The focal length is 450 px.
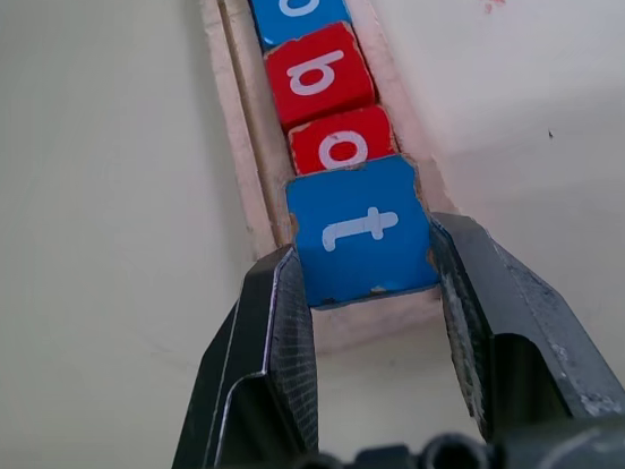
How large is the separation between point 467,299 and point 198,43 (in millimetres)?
145

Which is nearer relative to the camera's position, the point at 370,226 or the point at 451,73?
the point at 370,226

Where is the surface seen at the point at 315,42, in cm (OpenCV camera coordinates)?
(0.1, -6.4, 14.6)

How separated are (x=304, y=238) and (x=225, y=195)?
0.164 feet

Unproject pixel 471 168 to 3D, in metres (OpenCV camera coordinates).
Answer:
(0.050, -0.021, 0.138)

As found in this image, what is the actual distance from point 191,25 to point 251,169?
73 mm

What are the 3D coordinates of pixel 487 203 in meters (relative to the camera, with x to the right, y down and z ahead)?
(0.053, -0.009, 0.132)

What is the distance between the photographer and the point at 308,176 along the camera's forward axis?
0.106 m

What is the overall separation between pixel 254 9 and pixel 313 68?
3.6 cm

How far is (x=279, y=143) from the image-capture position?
0.465ft

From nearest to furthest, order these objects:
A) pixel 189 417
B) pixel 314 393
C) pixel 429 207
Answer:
pixel 189 417, pixel 314 393, pixel 429 207

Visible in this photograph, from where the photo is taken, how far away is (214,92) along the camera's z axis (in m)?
0.158

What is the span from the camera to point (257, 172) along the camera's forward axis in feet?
0.457

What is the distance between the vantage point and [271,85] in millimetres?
144

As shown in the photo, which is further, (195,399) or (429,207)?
(429,207)

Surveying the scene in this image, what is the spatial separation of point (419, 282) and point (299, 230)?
0.029m

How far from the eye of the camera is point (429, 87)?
150 millimetres

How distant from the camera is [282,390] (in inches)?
2.59

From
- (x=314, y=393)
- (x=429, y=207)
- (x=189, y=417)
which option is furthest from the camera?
(x=429, y=207)

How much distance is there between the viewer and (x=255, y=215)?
5.29 inches

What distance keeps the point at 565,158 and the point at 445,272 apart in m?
0.079

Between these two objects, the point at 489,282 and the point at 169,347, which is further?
the point at 169,347

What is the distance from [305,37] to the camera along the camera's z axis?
14.8cm
